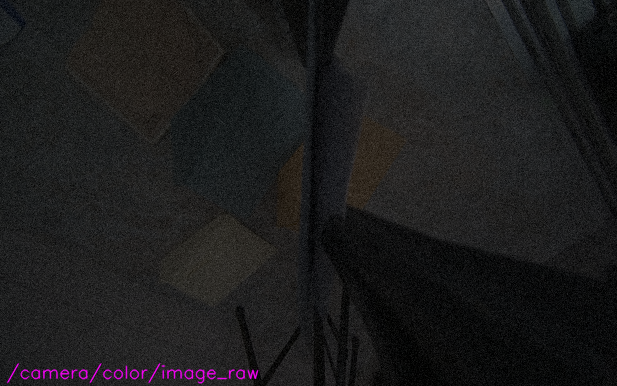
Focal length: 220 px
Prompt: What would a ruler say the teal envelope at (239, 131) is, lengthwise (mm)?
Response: 223 mm.

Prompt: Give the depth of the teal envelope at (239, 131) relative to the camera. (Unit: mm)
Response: 313 mm.

